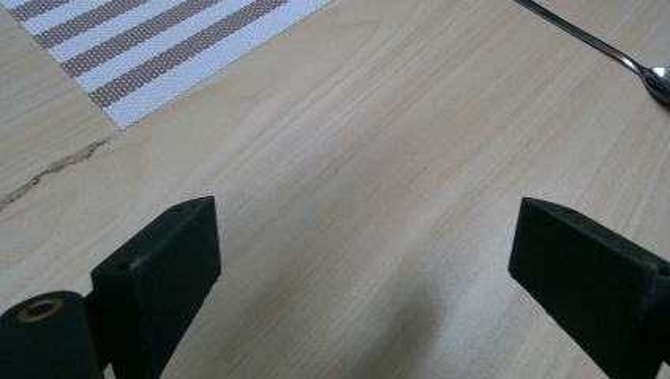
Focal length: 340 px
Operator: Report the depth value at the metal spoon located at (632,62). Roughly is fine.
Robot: Somewhere near 7 in.
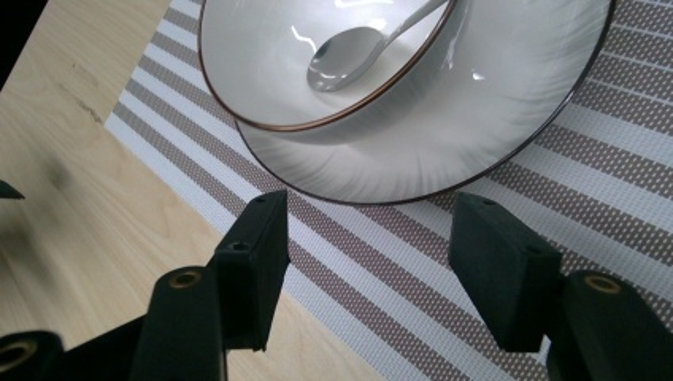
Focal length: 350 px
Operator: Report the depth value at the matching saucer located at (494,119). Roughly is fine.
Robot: Somewhere near 6 in.
